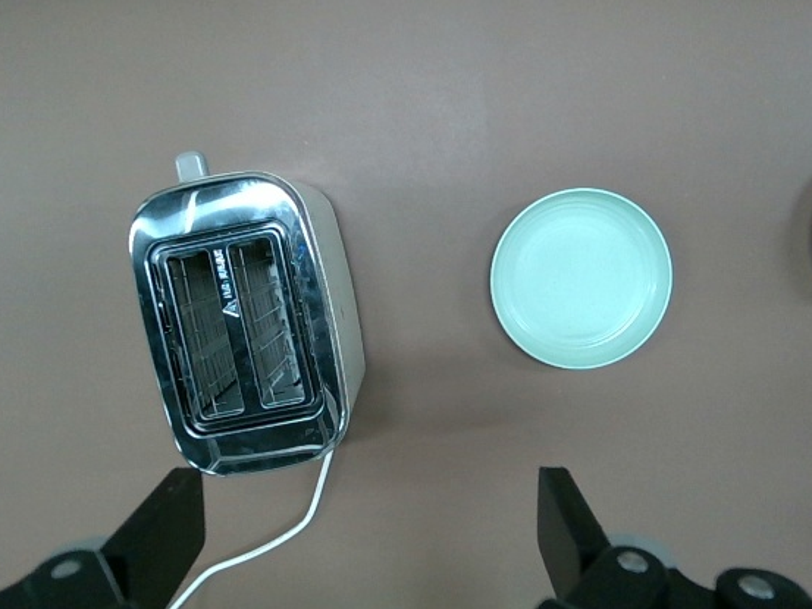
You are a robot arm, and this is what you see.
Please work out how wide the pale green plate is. 19.8 centimetres.
